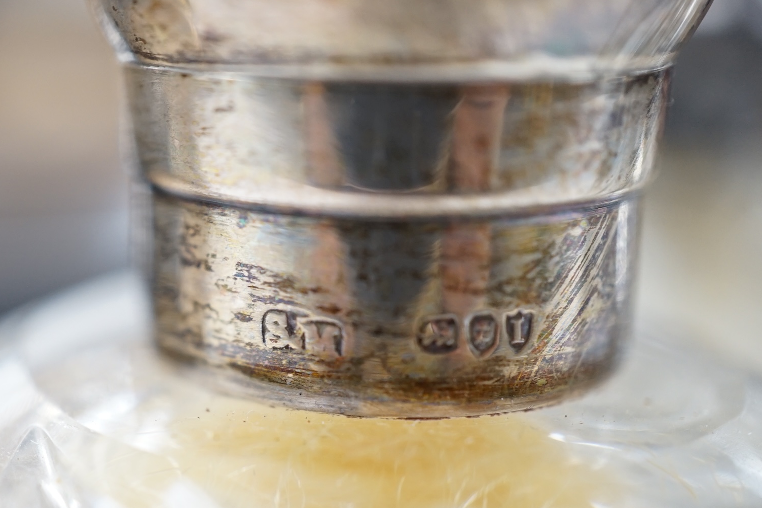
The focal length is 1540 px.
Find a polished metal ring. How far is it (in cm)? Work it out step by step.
Location: (396, 233)
Edges: (150, 224), (633, 243)
Span in pixels = √((633 - 150)² + (243 - 224)²) = 483 px
Real span ≈ 2.5 cm
Depth = focal length · real span / span in pixels = 1540 · 2.5 / 483 = 8.0 cm
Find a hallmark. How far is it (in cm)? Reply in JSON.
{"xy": [476, 331], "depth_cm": 8.1}
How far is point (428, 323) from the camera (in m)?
0.08
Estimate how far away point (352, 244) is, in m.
0.08
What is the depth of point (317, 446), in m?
0.09
